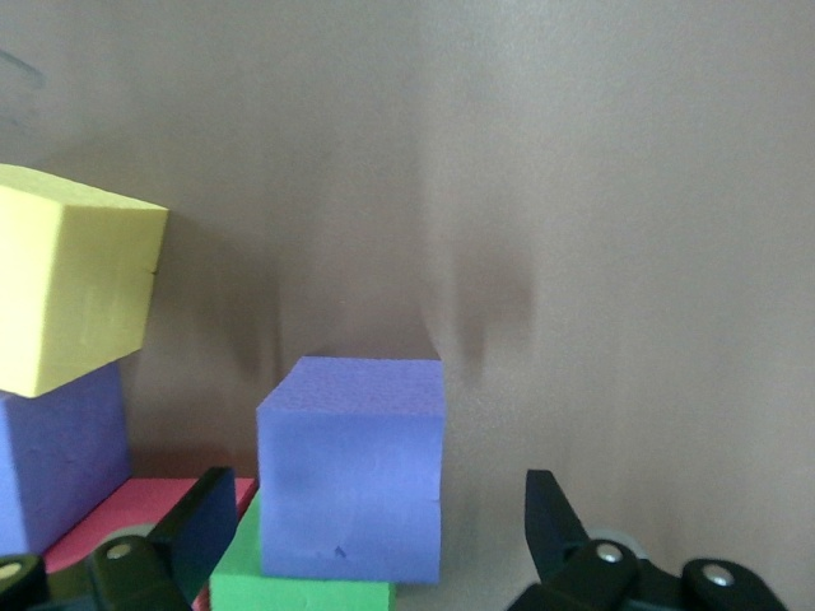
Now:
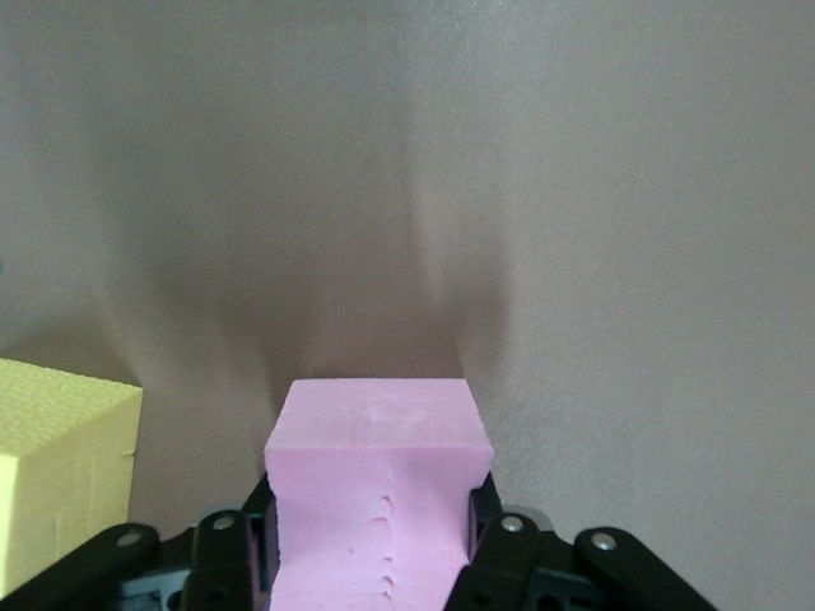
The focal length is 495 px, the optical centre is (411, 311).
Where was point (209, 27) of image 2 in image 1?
out of view
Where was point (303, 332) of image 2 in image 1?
[324, 164]
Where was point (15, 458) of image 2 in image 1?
[61, 205]
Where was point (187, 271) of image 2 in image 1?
[219, 96]
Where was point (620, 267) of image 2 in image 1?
[625, 122]
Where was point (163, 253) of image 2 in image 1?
[198, 77]
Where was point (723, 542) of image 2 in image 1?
[700, 400]
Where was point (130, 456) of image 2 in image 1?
[150, 273]
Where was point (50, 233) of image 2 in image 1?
[91, 48]
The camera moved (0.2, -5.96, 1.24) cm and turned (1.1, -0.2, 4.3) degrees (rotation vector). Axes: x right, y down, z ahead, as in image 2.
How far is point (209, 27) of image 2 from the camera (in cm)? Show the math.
Match in image 1: out of view, so can't triangulate
Depth by eye ~ 16.6 cm
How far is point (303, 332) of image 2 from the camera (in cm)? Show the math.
Match in image 1: (324, 164)
Lens distortion: small
Corrected for the turn = (324, 164) rotated by (-1.1, 0.2, -4.3) degrees = (316, 181)
Parallax in y = 181 - 332 = -151 px
Pixels from centre = 181 - 311 = -130 px
Depth = (focal length * move down - pixels from centre * move ahead) / parallax = (495 * (-5.96) - (-130) * 1.24) / (-151) = (-2950.2 - (-161.2)) / (-151) = -2789 / (-151) = 18.5 cm
